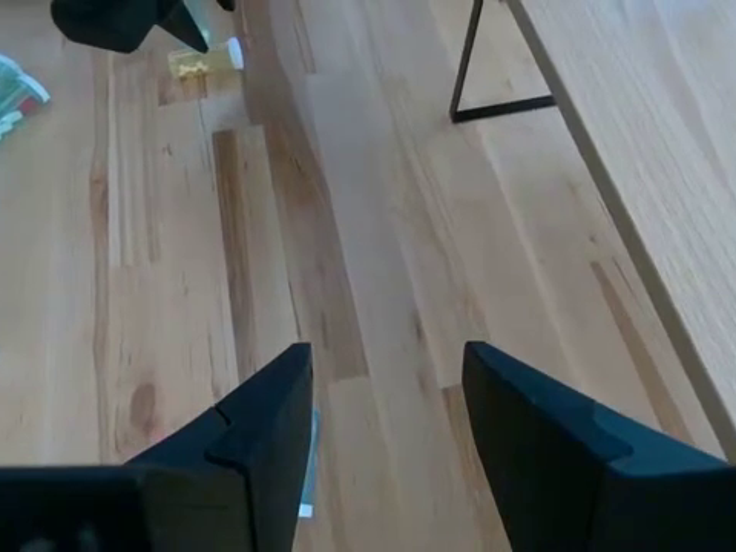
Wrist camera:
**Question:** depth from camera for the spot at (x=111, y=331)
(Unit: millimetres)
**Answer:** 346 mm

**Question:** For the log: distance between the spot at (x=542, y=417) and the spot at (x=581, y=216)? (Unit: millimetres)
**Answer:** 354 mm

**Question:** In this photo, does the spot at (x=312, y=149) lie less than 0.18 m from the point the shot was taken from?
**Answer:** No

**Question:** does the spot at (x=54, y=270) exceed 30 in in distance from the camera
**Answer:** No

